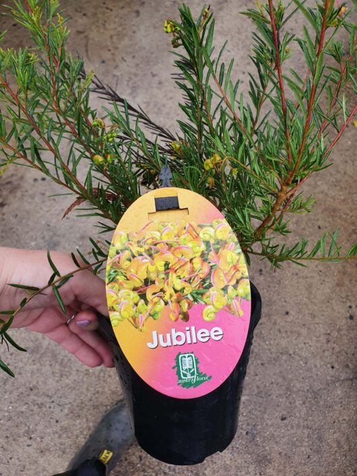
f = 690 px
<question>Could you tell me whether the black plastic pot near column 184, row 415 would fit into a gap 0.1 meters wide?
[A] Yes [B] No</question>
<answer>B</answer>
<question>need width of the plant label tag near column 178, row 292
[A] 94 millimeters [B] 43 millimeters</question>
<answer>A</answer>
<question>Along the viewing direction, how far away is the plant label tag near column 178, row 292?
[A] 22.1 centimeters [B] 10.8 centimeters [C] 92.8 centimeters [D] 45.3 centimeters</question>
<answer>D</answer>
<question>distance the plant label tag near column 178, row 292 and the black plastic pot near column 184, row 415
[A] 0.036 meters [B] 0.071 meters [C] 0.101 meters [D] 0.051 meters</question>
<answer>C</answer>
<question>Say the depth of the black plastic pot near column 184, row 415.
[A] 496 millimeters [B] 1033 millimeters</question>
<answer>A</answer>
